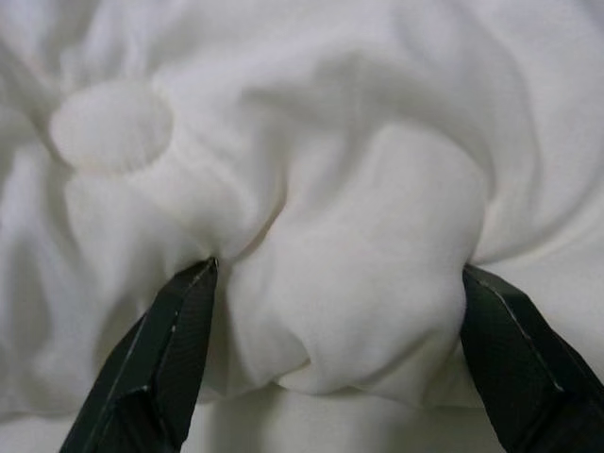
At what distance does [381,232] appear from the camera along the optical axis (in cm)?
9.1

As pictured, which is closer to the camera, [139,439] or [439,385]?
[139,439]

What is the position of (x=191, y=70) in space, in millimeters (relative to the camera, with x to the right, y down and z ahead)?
(-27, -38, 96)

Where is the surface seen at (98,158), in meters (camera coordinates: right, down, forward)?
(-0.049, -0.015, 0.095)

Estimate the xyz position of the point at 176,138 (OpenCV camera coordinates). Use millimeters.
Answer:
(-31, -21, 96)

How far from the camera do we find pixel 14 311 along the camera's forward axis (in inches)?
3.27

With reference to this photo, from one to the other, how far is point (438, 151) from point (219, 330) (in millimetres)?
73

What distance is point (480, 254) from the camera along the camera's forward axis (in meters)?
0.098

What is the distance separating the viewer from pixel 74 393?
90 millimetres

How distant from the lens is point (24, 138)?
0.093m

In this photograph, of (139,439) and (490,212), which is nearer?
(139,439)

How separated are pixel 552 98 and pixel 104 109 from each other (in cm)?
11.6

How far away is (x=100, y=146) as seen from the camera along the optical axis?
95 mm

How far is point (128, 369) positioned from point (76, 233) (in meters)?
0.039

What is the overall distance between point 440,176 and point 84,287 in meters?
0.088

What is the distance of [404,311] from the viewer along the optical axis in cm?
8.6

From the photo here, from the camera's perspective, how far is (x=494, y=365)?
83mm

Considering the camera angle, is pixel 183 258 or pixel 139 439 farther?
pixel 183 258

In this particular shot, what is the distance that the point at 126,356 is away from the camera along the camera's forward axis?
0.072 metres

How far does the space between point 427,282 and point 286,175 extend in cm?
4.3

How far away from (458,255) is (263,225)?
48 mm
